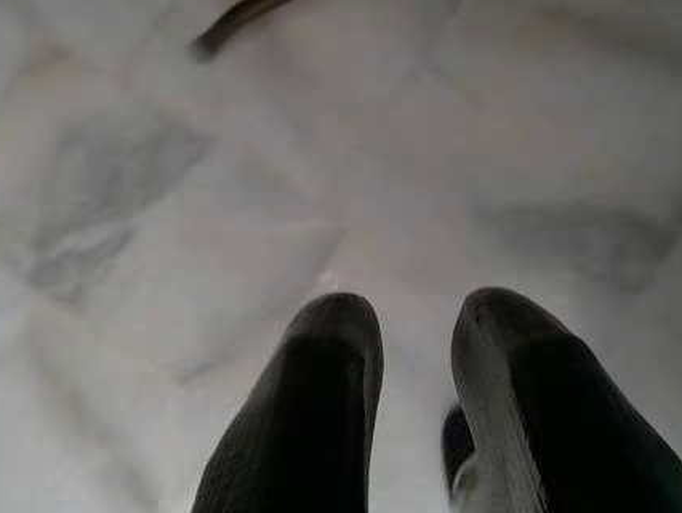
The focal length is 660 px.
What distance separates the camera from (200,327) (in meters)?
0.730

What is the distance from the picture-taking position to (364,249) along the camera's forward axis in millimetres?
707

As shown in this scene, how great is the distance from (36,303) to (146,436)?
0.211 m

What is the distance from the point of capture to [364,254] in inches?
27.81

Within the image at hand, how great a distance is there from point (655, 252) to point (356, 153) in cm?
33.7

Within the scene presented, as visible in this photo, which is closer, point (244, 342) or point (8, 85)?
point (244, 342)

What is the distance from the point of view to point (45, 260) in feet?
2.583

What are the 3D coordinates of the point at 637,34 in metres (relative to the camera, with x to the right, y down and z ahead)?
(0.349, -0.261, 0.751)

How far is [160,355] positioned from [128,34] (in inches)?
15.78

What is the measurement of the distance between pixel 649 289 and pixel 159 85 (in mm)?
608

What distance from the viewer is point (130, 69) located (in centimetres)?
81.5

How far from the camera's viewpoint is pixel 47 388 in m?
0.763

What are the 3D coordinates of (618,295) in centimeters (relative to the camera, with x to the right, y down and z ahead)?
(28.6, 4.1, 65.7)

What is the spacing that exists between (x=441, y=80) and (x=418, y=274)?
0.226 m

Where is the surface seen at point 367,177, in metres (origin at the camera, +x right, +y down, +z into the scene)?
(0.029, -0.087, 0.722)

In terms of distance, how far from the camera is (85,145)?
2.645ft

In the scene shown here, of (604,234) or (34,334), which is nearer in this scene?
(604,234)

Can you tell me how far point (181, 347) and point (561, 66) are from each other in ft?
1.761

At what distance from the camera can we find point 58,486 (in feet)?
2.449

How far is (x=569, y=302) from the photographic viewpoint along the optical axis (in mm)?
663

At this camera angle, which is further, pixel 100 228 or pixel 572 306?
pixel 100 228
